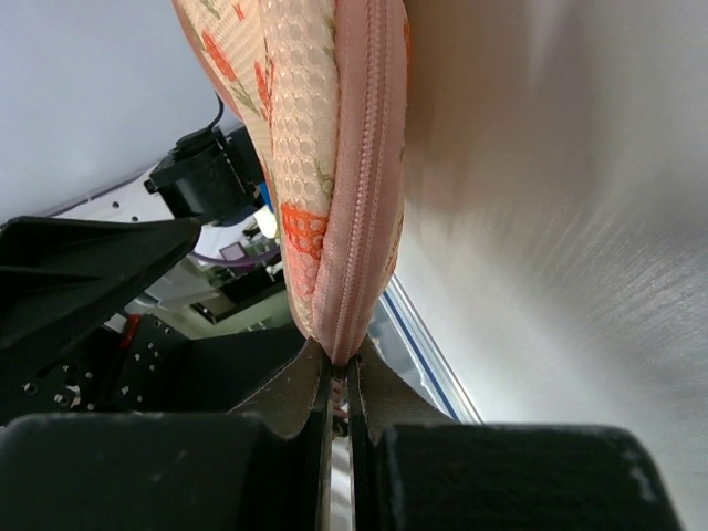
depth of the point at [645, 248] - 76 millimetres
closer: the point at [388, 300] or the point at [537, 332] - The point at [537, 332]
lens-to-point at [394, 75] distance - 88 millimetres
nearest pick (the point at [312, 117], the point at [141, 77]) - The point at [312, 117]
